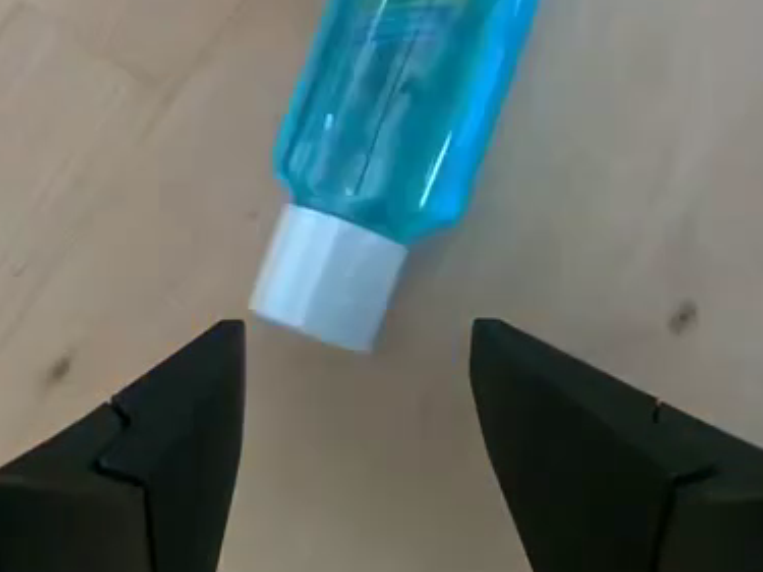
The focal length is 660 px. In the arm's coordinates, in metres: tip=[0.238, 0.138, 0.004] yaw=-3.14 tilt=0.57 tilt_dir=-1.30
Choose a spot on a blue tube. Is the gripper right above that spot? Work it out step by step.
Blue tube: pixel (424, 47)
Going straight down, the gripper lands at: (355, 341)
Error right in the image ≈ 0.013 m
Error up in the image ≈ 0.046 m
Image right, in the arm's axes = (cos(yaw), sin(yaw)) = (cos(-3.14), sin(-3.14)) = (-1.000, -0.002)
Image up, in the arm's axes = (-sin(yaw), cos(yaw)) = (0.002, -1.000)
Move = error right × image right + error up × image up = 0.013 × (-1.000, -0.002) + 0.046 × (0.002, -1.000) = (-0.013, -0.046) m
Goal = tip + move = (0.238, 0.138) + (-0.013, -0.046) = (0.225, 0.092) m
Distance to move = √((-0.013)² + (-0.046)²) = 0.048 m
Lined up (within 0.02 m)? 0.048 ≥ 0.02, so no
